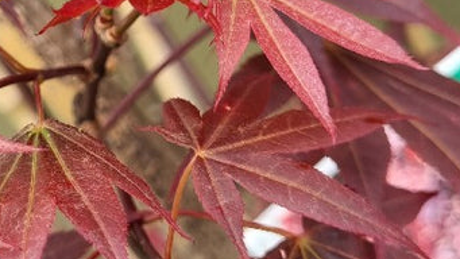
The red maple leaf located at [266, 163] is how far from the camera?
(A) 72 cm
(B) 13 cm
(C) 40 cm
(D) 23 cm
D

